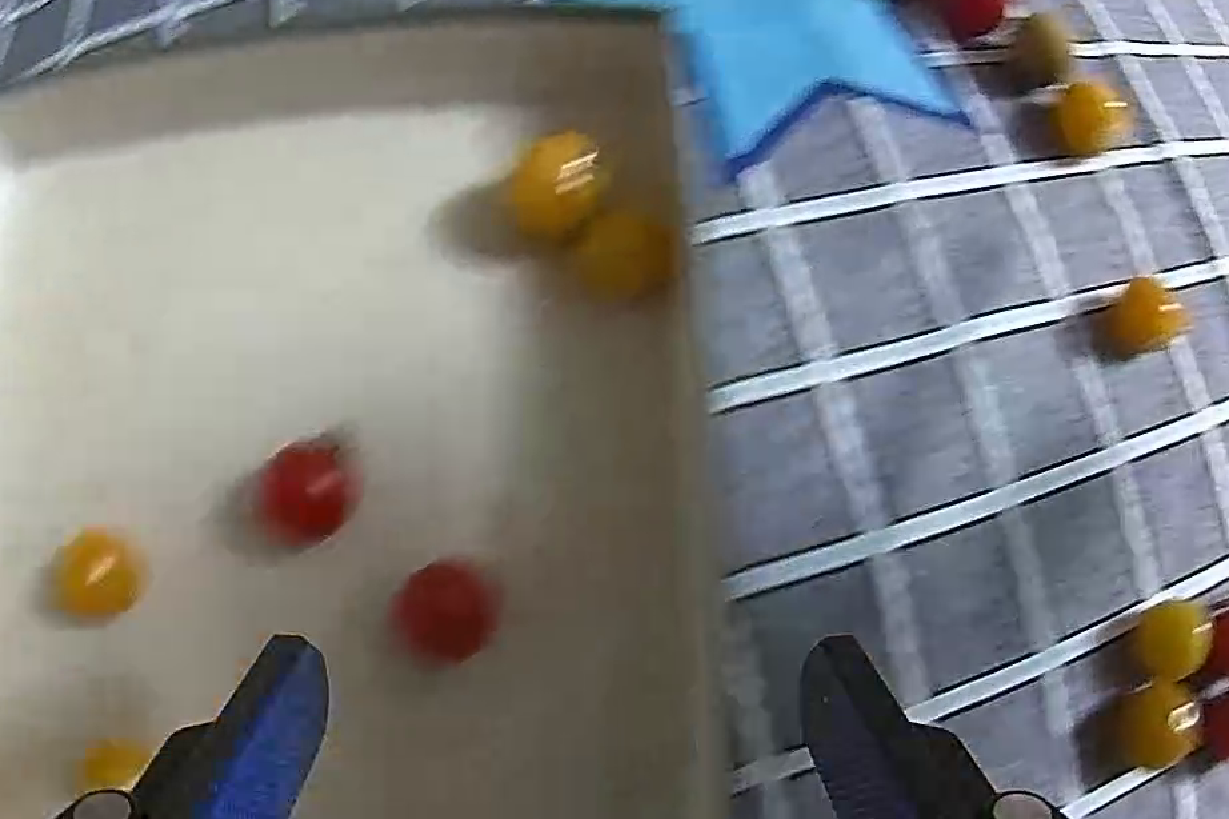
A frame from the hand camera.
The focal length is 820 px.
The fruit at 557,180 sits 7.2 inches from the camera.
The fruit at 557,180 measures 0.8 inches across.
Ranking the yellow cherry tomato at 99,578 and the blue star at 780,23 by depth, the farther comes out as the blue star.
The white tray at 188,264 appears at a camera distance of 8.0 inches.
